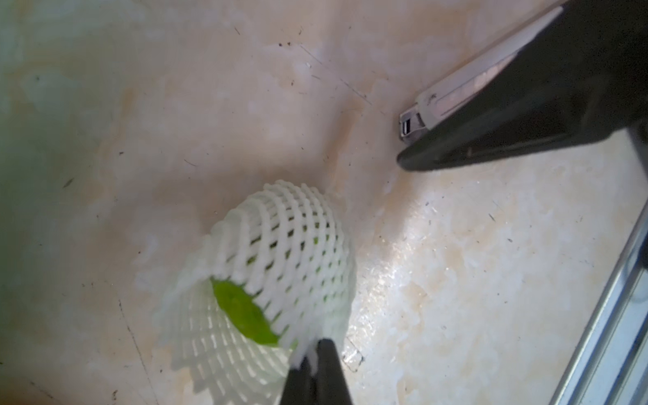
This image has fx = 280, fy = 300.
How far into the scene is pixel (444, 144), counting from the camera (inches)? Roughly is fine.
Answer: Pixel (444, 144) sits about 4 inches away.
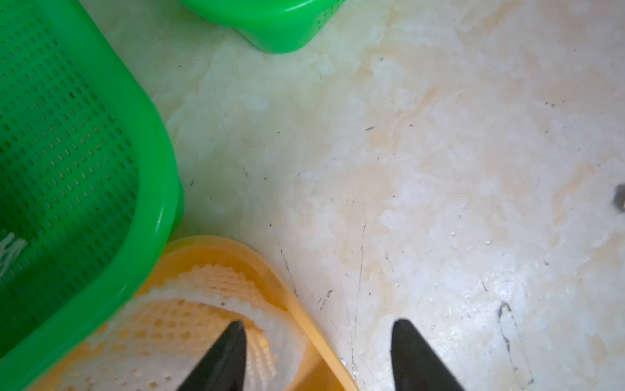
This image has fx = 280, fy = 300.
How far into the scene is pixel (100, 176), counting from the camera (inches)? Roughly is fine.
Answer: Pixel (100, 176) sits about 9 inches away.
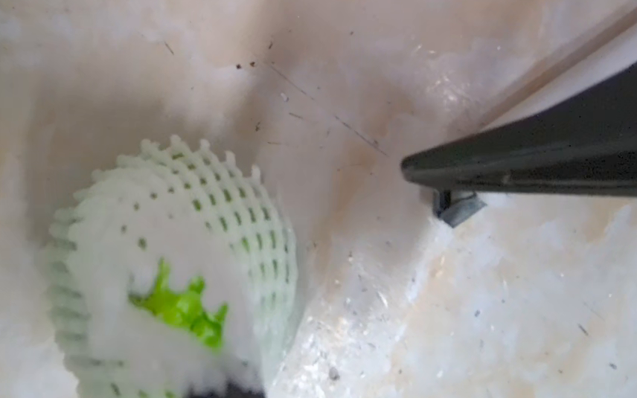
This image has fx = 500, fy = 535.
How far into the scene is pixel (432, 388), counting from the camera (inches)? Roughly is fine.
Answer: Pixel (432, 388) sits about 9 inches away.
